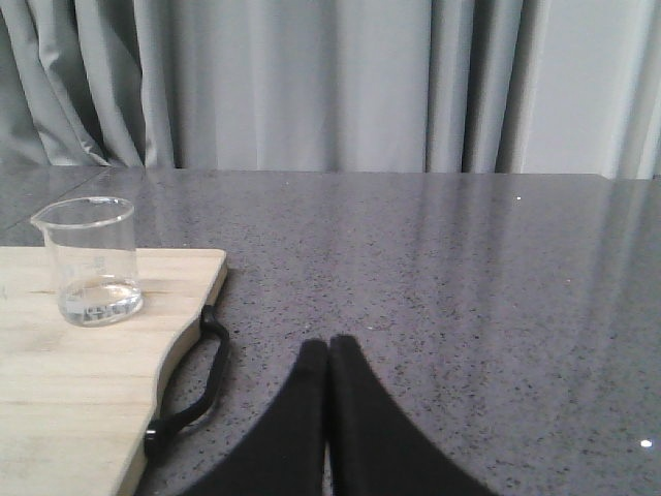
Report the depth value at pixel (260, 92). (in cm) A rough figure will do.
It's roughly 66 centimeters from the lens.
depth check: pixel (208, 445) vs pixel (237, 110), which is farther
Pixel (237, 110) lies farther out.
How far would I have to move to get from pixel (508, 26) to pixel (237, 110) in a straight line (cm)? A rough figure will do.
Straight line: 36 centimeters.
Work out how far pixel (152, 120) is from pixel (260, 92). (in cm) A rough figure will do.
Looks like 15 centimeters.
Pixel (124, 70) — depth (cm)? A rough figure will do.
The depth is 65 centimeters.
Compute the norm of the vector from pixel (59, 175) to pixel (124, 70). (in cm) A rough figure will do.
About 16 centimeters apart.
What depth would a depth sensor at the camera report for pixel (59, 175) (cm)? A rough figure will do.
Looks like 64 centimeters.
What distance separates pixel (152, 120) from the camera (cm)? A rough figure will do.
Pixel (152, 120) sits about 66 centimeters away.
